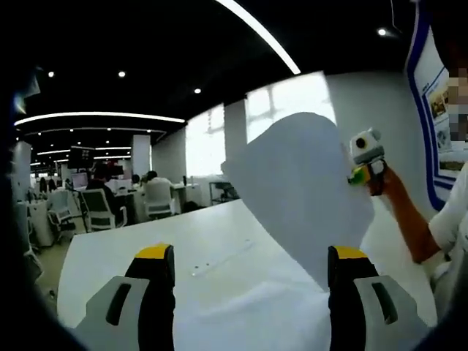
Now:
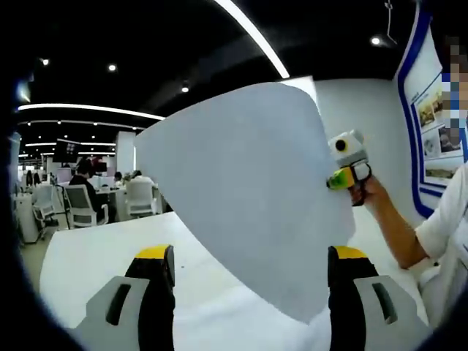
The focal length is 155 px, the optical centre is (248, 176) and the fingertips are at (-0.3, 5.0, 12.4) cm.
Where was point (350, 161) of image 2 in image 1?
[369, 156]
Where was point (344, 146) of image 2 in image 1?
[364, 144]
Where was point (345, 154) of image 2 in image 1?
[364, 150]
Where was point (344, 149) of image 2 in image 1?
[363, 146]
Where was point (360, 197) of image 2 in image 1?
[378, 187]
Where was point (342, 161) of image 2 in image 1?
[362, 157]
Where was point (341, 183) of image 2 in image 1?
[359, 179]
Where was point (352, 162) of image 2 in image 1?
[371, 157]
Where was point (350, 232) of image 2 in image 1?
[367, 224]
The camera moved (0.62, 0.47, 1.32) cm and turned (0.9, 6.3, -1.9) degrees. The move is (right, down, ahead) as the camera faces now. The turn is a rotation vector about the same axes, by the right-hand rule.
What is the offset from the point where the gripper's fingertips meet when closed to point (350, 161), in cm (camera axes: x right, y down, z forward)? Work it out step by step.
In image 1: (369, 156)
Lens distortion: too large to triangulate
Depth by eye ≈ 26.0 cm
Right of the camera ≈ 20.5 cm
Down from the camera ≈ -2.8 cm
Offset = (right, down, depth) - fingertips = (20.5, -2.8, 26.0) - (-0.3, 5.0, 12.4) = (20.8, -7.8, 13.6) cm
Would the fingertips close on that exact spot? no
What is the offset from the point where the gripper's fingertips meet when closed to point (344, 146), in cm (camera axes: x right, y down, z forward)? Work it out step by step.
In image 1: (364, 144)
Lens distortion: too large to triangulate
Depth by eye ≈ 26.0 cm
Right of the camera ≈ 19.1 cm
Down from the camera ≈ -5.9 cm
Offset = (right, down, depth) - fingertips = (19.1, -5.9, 26.0) - (-0.3, 5.0, 12.4) = (19.4, -10.9, 13.6) cm
Would the fingertips close on that exact spot? no
